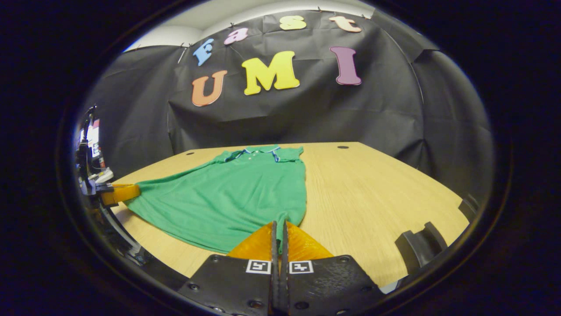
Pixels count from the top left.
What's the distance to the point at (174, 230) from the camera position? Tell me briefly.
Maybe 15 centimetres.
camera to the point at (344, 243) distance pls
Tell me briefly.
About 14 centimetres from the camera.
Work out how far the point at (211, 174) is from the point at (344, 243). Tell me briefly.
Around 39 centimetres.
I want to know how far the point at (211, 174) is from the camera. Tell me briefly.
Close to 39 centimetres.
